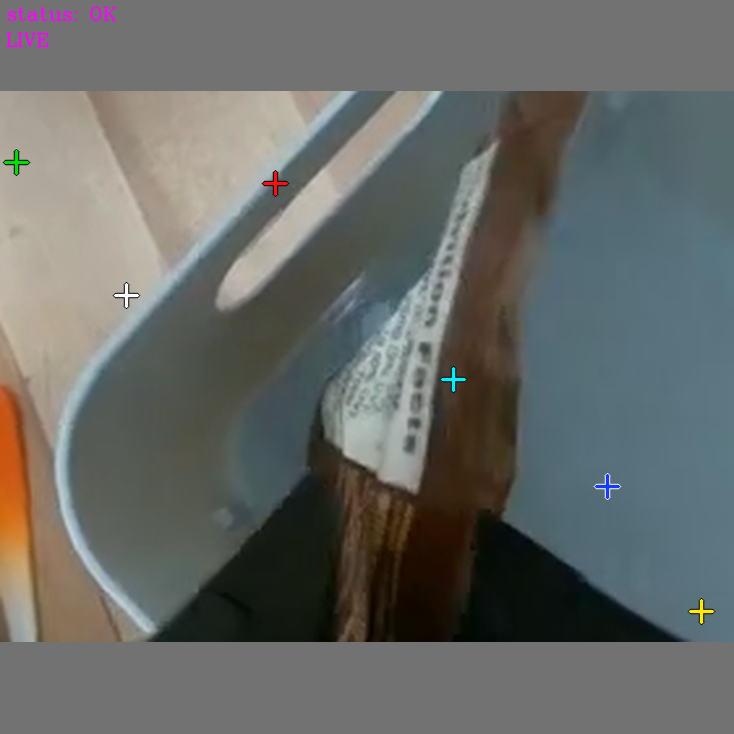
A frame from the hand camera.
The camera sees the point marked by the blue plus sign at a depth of 19.5cm.
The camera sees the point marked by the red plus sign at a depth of 12.3cm.
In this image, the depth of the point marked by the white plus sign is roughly 20.2cm.
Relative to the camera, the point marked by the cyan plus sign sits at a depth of 8.4cm.
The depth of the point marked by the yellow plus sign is 19.3cm.
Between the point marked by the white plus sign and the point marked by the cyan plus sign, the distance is 13.7cm.
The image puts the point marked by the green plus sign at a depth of 20.5cm.
